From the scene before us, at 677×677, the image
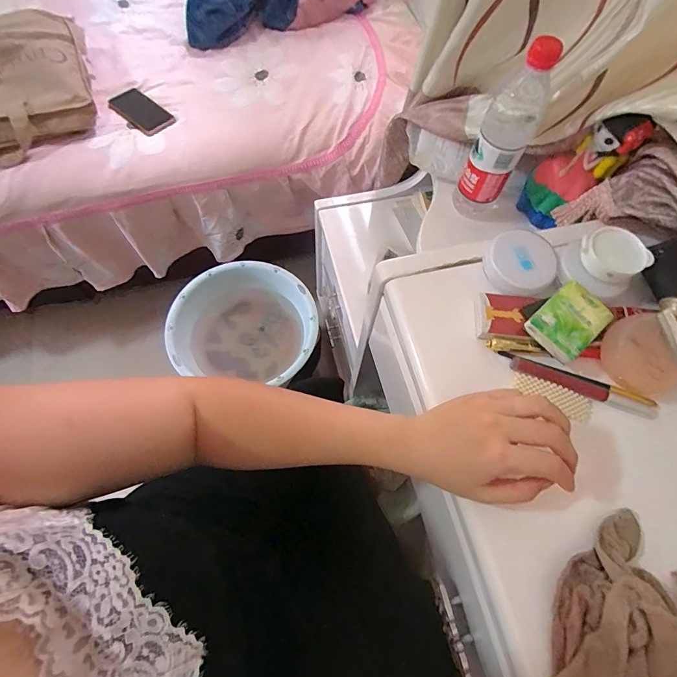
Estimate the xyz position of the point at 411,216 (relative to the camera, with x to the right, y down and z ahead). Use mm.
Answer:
(144, -242, 752)

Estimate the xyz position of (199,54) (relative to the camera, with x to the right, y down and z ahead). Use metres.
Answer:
(-0.340, -0.695, 0.931)

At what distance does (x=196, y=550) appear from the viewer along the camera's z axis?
63.9 cm

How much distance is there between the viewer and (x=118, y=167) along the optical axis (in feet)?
2.562

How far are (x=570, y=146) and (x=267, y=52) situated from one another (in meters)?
0.829

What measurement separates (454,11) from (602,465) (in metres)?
0.629

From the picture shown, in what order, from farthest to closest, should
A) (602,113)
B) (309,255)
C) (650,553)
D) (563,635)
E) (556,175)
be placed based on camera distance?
1. (309,255)
2. (556,175)
3. (602,113)
4. (650,553)
5. (563,635)

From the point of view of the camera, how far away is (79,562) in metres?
0.222

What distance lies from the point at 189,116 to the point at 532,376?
864 millimetres

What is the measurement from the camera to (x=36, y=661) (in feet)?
0.645

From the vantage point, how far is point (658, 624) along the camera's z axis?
0.264m

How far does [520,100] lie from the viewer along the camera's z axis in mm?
435

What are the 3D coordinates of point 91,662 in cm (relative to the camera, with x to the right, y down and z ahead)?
(-13.7, 18.0, 21.0)

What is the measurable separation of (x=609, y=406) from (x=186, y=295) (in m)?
0.764

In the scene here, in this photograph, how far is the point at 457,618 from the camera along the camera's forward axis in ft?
1.237

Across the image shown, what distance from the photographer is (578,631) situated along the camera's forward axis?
0.942 ft

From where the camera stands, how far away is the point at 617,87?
0.449 metres

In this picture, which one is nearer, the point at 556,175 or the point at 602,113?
the point at 602,113

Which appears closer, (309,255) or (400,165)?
(400,165)

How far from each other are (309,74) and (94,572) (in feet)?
3.419

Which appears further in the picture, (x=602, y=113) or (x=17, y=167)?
(x=17, y=167)

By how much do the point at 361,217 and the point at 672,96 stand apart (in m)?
0.539

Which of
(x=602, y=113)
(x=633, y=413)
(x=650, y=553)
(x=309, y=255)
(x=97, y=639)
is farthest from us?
(x=309, y=255)
